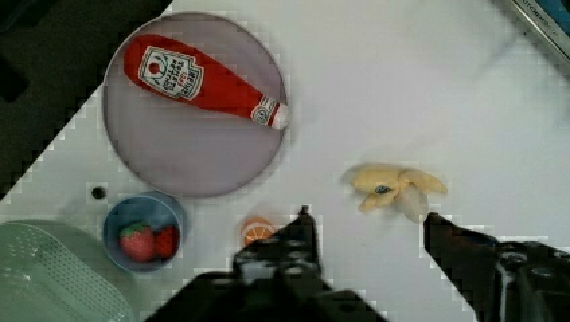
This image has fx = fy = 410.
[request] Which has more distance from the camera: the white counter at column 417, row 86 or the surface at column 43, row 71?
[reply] The surface at column 43, row 71
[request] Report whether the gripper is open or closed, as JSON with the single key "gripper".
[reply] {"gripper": "open"}
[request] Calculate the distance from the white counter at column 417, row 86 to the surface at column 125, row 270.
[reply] 46.9 centimeters
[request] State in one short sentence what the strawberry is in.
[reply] The strawberry is in the small blue bowl.
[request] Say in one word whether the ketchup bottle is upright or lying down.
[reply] Lying
